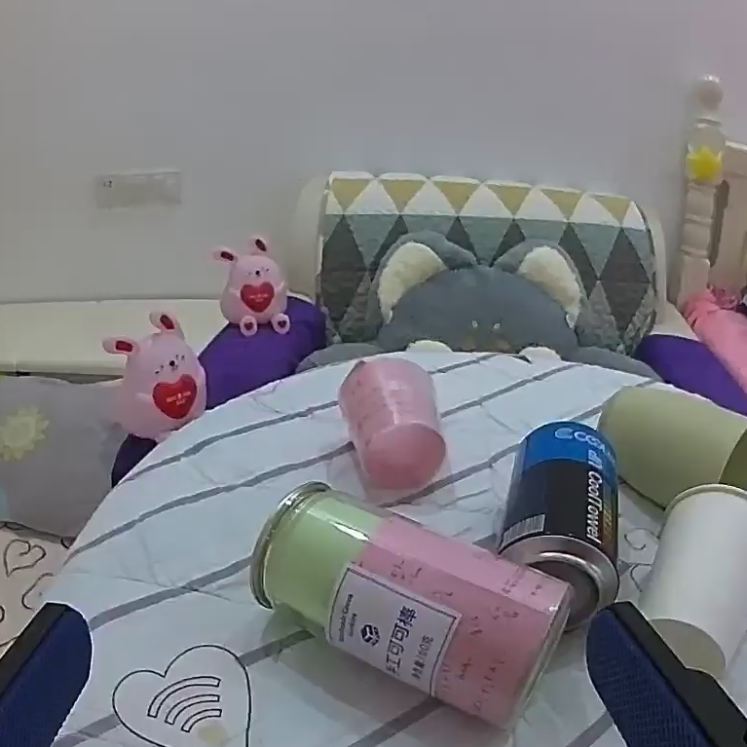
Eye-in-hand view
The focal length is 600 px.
Before I pick it up, is the pink cup at [388, 393] wider than 140 millimetres? Answer in JSON. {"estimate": false}
ok so the pink cup at [388, 393] and the can at [561, 512], which one is further away from the camera in this shot
Answer in JSON. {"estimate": "pink cup"}
Could you check which is nearer to the camera, the green cup at [675, 441] or the grey bear pillow at [15, 450]? Answer in JSON. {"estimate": "green cup"}
